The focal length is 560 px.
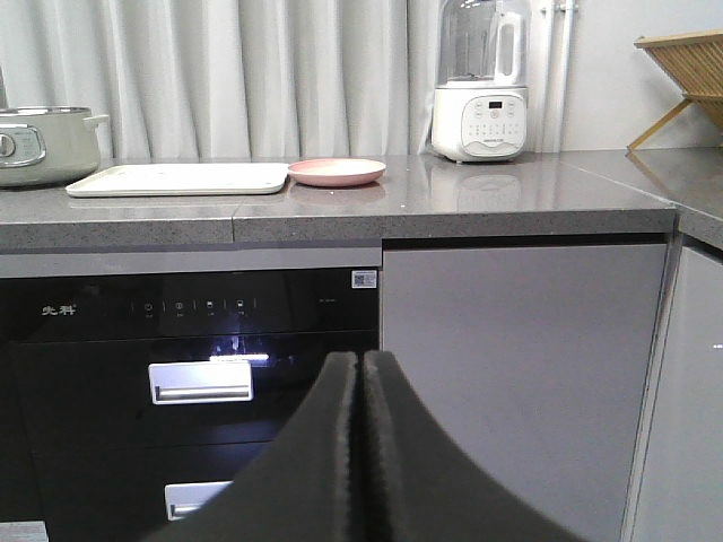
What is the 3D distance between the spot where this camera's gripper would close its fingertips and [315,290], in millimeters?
776

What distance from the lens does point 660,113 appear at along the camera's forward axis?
58.25 inches

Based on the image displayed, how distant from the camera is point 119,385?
928 millimetres

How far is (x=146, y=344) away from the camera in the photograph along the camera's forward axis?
90.8 centimetres

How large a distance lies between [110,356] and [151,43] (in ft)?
2.718

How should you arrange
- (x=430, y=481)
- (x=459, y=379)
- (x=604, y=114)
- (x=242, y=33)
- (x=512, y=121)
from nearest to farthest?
(x=430, y=481) < (x=459, y=379) < (x=512, y=121) < (x=242, y=33) < (x=604, y=114)

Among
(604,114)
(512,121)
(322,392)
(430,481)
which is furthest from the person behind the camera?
(604,114)

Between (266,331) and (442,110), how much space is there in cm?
70.4

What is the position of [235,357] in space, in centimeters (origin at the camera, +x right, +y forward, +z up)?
(-20.8, 92.0, -17.1)

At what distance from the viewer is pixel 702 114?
1.465 meters

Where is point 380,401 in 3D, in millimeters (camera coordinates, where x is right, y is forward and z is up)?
(3, 96, -25)

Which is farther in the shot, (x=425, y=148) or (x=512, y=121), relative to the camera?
(x=425, y=148)

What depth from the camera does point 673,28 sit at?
4.628ft

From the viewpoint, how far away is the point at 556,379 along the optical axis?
97.5 centimetres

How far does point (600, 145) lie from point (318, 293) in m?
0.992

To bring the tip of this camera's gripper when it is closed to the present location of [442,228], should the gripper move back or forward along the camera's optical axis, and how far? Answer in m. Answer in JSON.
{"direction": "forward", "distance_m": 0.746}

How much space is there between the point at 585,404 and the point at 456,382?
237 millimetres

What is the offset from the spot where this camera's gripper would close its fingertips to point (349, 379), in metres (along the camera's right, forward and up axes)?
(-0.003, -0.017, 0.007)

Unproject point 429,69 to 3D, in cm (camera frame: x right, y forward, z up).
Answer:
(16.8, 141.3, 46.4)

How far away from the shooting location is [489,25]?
4.121 ft

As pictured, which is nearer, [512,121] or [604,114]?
[512,121]

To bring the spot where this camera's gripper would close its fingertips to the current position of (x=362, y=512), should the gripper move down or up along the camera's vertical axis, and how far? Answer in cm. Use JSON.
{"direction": "down", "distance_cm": 2.9}

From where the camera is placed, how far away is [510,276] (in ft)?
2.978

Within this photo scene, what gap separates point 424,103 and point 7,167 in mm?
936

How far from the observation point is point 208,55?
1.377 m

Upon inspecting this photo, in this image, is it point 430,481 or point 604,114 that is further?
point 604,114

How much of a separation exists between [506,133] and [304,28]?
0.560 meters
